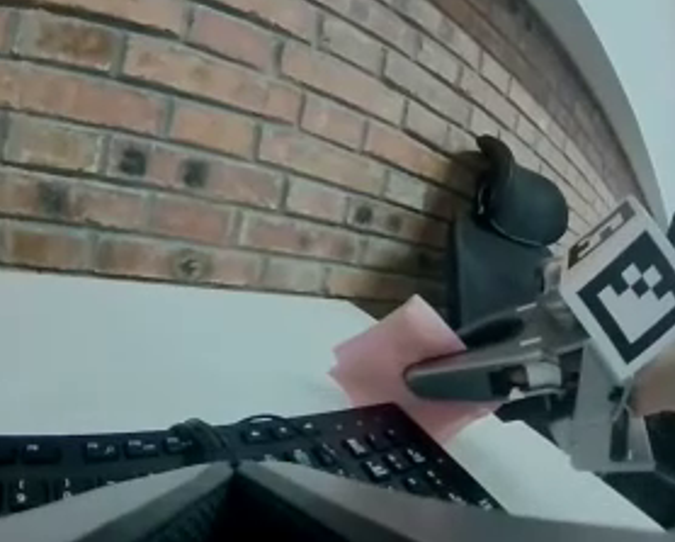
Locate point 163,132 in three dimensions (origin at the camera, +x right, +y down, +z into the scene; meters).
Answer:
(-0.194, -0.167, 0.379)

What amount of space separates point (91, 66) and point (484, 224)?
1.976 feet

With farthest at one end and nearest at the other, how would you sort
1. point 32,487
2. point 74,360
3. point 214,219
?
point 214,219
point 74,360
point 32,487

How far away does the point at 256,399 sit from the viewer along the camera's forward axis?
0.887ft

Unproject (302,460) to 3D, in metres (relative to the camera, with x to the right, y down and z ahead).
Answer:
(-0.015, 0.102, 0.184)

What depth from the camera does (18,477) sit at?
0.098 meters

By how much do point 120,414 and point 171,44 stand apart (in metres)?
0.394

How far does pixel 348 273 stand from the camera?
63.2 centimetres

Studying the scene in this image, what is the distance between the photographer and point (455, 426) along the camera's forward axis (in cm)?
27.8

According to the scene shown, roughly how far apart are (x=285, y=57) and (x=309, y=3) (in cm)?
8.7

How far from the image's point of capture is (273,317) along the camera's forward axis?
0.452 m

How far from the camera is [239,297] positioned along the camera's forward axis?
480 millimetres

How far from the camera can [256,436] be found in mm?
190

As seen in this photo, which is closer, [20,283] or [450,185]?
[20,283]

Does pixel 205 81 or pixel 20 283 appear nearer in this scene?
pixel 20 283

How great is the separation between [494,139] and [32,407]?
2.384 ft

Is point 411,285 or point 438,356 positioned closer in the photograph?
point 438,356

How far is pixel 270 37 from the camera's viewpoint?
1.390 feet

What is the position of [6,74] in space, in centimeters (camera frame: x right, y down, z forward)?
(-32.3, -21.7, 24.9)

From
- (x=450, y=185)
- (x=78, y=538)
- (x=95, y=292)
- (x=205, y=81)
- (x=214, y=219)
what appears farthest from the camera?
(x=450, y=185)

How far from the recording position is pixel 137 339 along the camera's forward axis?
0.286 m

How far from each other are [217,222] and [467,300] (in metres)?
0.372

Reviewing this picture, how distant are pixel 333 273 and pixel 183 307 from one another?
283 millimetres
